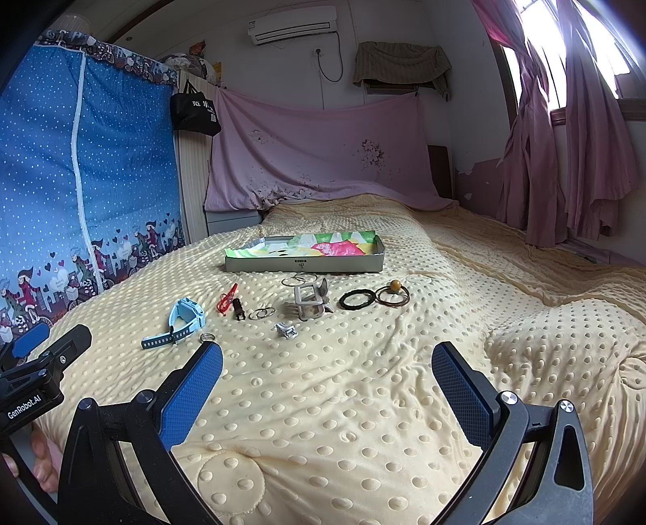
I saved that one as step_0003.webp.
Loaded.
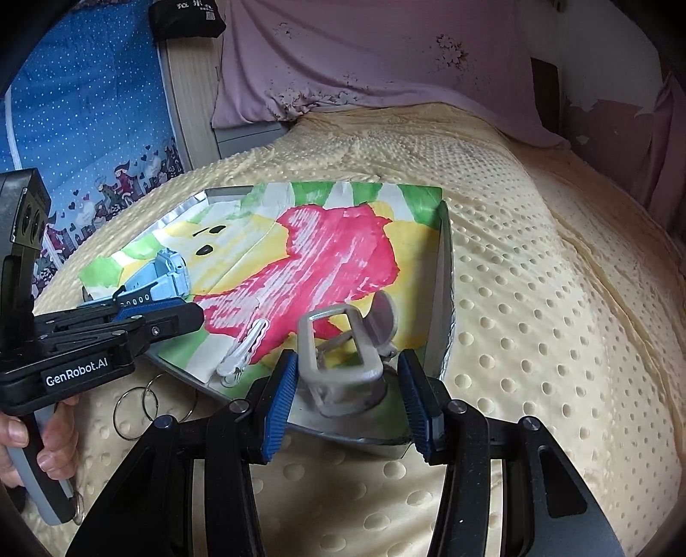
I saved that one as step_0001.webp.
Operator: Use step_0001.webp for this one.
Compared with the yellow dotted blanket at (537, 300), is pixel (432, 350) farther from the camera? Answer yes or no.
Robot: No
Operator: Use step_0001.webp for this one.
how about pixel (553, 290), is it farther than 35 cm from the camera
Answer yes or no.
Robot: No
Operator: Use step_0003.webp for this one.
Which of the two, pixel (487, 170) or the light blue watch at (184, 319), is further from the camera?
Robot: pixel (487, 170)
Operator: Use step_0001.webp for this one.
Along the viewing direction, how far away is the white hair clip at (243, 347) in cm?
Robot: 16.4
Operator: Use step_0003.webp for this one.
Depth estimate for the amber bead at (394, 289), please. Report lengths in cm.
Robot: 38.9
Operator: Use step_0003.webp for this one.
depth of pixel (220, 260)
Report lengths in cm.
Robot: 61.6
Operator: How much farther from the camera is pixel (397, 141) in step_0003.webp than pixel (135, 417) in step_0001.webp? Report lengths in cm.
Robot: 159.5
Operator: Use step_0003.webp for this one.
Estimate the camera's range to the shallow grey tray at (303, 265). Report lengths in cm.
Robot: 49.6
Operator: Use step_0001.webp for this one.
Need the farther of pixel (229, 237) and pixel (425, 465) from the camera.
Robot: pixel (229, 237)
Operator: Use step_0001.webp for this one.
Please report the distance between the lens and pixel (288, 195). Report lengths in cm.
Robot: 31.0
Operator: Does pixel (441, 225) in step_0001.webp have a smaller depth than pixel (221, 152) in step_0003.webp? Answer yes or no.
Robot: Yes
